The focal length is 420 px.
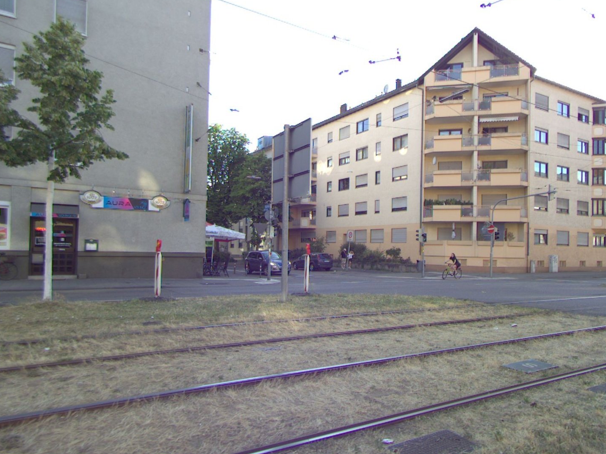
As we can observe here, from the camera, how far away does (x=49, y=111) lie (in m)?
7.55

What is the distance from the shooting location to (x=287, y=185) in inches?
419

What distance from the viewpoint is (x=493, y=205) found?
109 ft

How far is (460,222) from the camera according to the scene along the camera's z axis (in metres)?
35.8

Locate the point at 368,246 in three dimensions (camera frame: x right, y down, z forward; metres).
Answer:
(5.68, 1.67, 36.01)

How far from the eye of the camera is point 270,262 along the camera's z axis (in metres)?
27.9

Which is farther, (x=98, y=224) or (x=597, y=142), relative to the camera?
(x=597, y=142)

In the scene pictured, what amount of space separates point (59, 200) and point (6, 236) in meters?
2.31

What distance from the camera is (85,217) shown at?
58.9 ft

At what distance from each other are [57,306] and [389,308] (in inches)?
262

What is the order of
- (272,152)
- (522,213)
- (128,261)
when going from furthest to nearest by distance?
(522,213)
(128,261)
(272,152)

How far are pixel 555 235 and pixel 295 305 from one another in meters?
35.8

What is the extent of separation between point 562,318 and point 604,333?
1.58m

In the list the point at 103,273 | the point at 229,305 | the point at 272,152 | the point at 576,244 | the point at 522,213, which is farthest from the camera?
the point at 576,244

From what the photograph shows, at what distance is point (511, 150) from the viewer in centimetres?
3497

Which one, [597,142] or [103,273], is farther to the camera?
[597,142]

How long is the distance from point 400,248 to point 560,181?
15.2m

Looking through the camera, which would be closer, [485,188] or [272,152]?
[272,152]

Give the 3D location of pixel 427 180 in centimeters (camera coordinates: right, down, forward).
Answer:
(1037, -370, 3465)

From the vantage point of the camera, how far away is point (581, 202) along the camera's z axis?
128 feet

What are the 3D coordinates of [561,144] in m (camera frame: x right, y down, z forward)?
(23.15, -7.05, 37.51)

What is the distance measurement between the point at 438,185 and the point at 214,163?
105 feet

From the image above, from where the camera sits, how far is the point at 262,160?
46.5 meters
